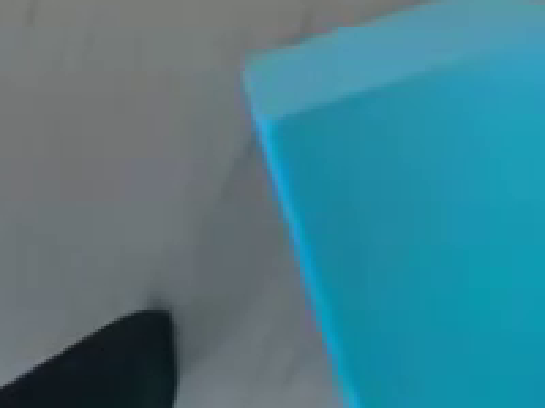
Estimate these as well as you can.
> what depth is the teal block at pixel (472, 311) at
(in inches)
about 3.0 inches
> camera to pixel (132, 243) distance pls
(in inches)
about 3.9 inches
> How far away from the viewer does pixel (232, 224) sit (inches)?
about 3.9 inches
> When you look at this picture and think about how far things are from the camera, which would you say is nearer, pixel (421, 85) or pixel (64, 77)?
pixel (421, 85)
